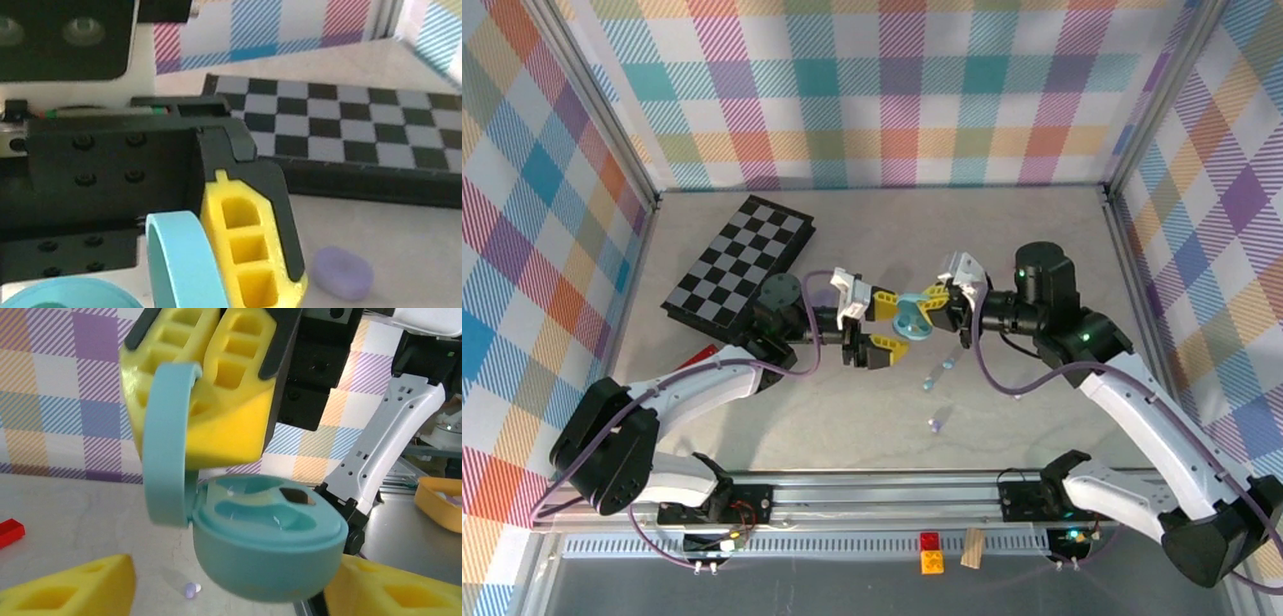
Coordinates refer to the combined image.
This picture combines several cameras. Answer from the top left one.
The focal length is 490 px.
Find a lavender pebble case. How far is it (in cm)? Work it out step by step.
Location: (345, 273)
Opposite edges: (313, 259), (371, 288)
Size in pixels = √((371 − 313)² + (288 − 259)²) = 65 px
Real size ≈ 5.9 cm
Depth = focal length × real size / size in pixels = 490 × 5.9 / 65 = 44.5 cm
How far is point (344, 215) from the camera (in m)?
0.55
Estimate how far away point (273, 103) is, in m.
0.62
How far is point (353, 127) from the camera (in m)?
0.59
